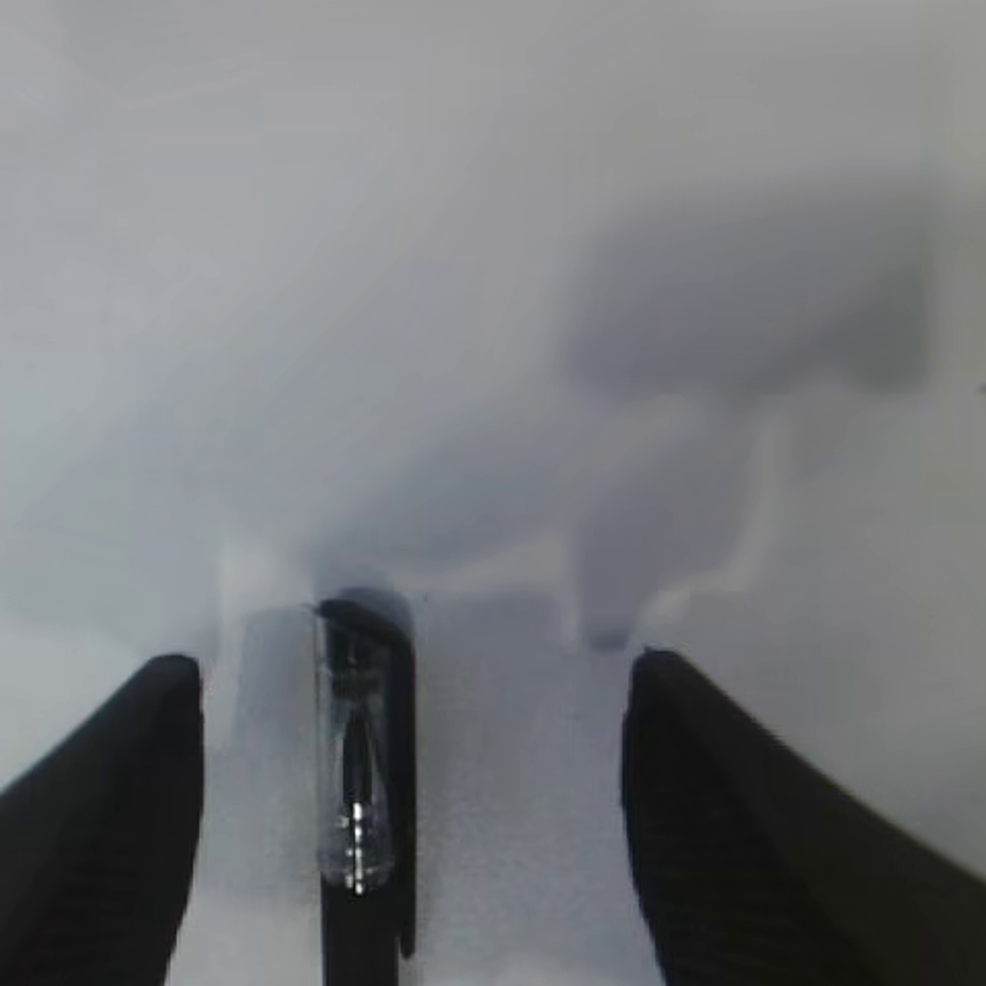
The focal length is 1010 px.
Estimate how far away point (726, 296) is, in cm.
13.6
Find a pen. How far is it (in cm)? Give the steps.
Pixel: (364, 652)
Endpoints: (319, 792), (415, 792)
Span in pixels = 415 - 319 = 96 px
Actual span ≈ 1.3 cm
Depth = focal length × actual span / span in pixels = 1010 × 1.3 / 96 = 13.7 cm
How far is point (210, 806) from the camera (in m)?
0.140
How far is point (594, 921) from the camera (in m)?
0.147
